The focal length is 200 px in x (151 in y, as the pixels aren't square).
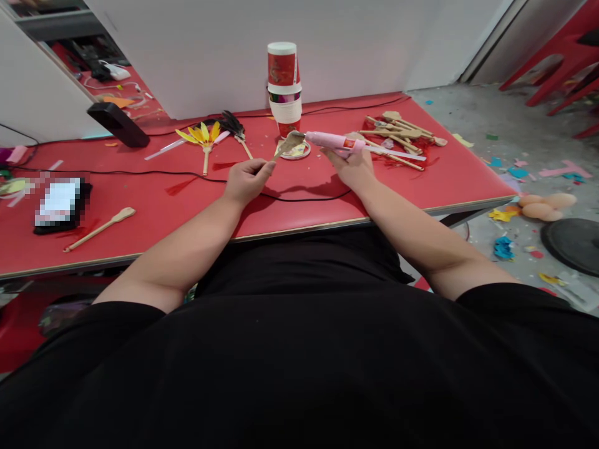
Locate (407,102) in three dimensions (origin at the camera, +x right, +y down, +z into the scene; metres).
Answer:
(0.335, -0.506, 0.629)

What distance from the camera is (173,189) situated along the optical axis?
492 mm

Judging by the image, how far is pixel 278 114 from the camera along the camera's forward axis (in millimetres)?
479

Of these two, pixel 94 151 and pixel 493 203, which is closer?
pixel 493 203

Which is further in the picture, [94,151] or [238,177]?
[94,151]

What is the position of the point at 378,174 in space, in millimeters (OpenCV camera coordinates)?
(191, -161, 490)

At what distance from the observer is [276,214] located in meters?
0.611

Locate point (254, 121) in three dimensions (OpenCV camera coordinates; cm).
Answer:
(-14.0, -42.2, 62.2)

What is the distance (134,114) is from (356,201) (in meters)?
0.833

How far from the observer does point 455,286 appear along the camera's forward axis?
11.52 inches

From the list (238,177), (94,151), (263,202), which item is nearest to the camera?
(238,177)

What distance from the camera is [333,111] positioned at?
635 mm

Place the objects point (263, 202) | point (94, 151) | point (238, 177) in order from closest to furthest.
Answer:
point (238, 177) < point (263, 202) < point (94, 151)

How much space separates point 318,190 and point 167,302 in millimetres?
383

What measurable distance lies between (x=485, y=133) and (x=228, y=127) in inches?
80.60

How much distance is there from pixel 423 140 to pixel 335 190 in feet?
1.015

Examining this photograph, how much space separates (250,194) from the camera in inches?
15.75

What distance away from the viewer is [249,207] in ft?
1.443

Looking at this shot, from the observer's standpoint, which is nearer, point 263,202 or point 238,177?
point 238,177

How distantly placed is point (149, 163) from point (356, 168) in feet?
1.765

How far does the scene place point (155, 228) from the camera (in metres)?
0.449

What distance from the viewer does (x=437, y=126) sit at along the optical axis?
1.846 feet

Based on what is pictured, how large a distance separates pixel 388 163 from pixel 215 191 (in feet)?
1.422
